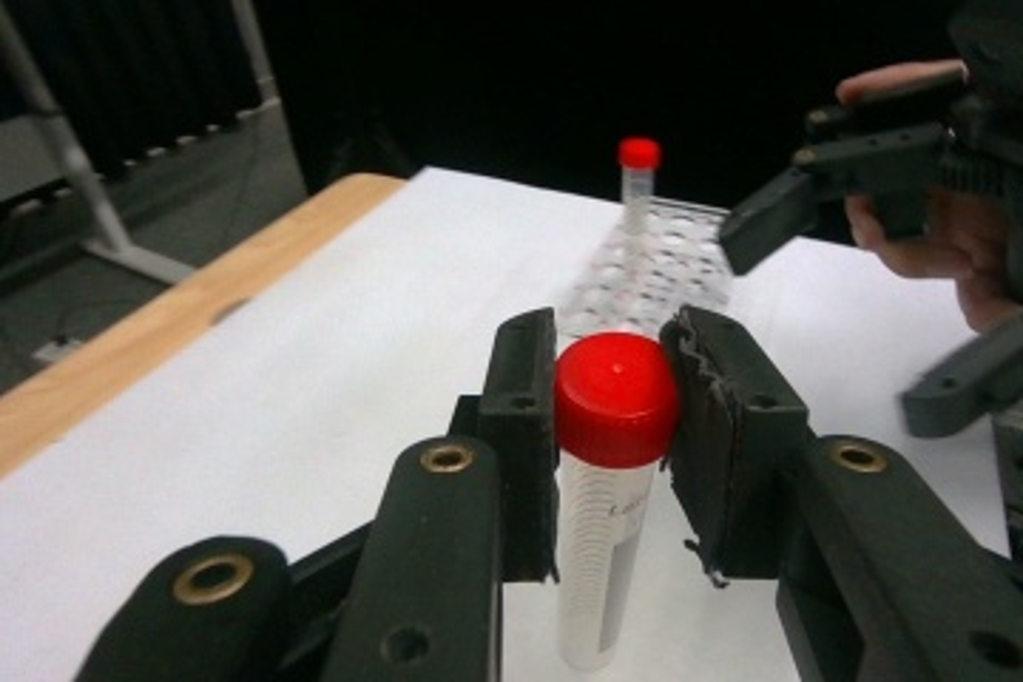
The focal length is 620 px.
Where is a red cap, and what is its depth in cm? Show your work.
Pixel: (618, 390)
Edges: (616, 333), (616, 467)
Size in the image = 467 - 333 = 134 px
Real size ≈ 2.0 cm
Distance = focal length · real size / size in the image = 620 · 2.0 / 134 = 9.3 cm
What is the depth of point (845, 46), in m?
0.79
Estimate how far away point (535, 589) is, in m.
0.29
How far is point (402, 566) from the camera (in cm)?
5.4
